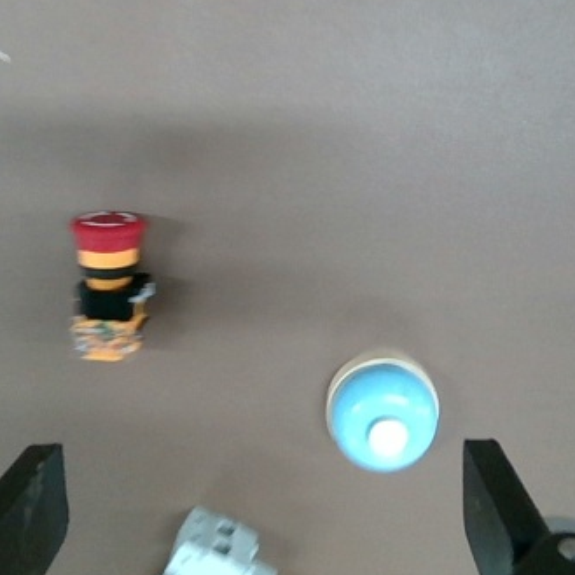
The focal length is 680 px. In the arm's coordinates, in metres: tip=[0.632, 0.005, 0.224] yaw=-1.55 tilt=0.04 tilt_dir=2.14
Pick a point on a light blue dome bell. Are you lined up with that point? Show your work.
Light blue dome bell: at (383, 404)
Spot straight below the gripper: (299, 258)
Error right in the picture ≈ 0.045 m
Error up in the picture ≈ -0.075 m
Picture right, in the arm's axes = (cos(yaw), sin(yaw)) = (cos(-1.55), sin(-1.55)) = (0.021, -1.000)
Picture up, in the arm's axes = (-sin(yaw), cos(yaw)) = (1.000, 0.021)
Move = error right · picture right + error up · picture up = 0.045 · (0.021, -1.000) + (-0.075) · (1.000, 0.021) = (-0.074, -0.047) m
New position = tip + move = (0.632, 0.005) + (-0.074, -0.047) = (0.558, -0.042) m
Length of the move = √((-0.074)² + (-0.047)²) = 0.088 m
Lined up (within 0.02 m)? 0.088 ≥ 0.02, so no
